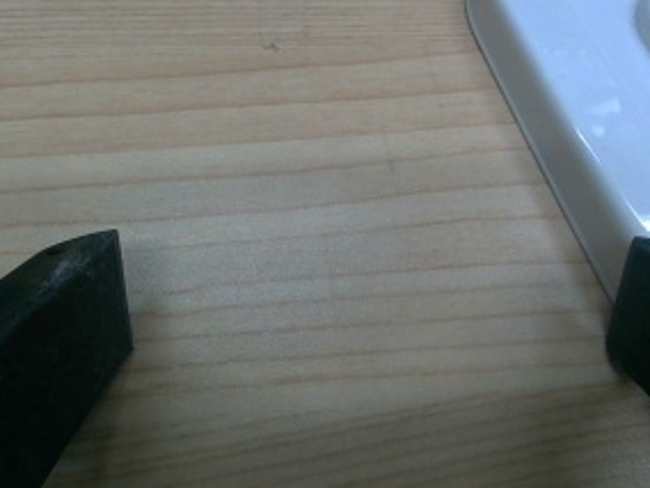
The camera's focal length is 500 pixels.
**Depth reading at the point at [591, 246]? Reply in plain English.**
I'd say 10.5 centimetres.

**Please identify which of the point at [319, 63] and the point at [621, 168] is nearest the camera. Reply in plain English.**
The nearer one is the point at [621, 168].

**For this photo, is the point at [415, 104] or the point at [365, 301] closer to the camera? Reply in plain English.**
The point at [365, 301].

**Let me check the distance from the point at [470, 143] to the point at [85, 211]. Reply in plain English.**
8.8 centimetres

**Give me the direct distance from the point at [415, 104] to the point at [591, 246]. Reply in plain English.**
That's roughly 5.1 centimetres.

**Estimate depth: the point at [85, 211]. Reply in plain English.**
Depth: 10.7 centimetres.

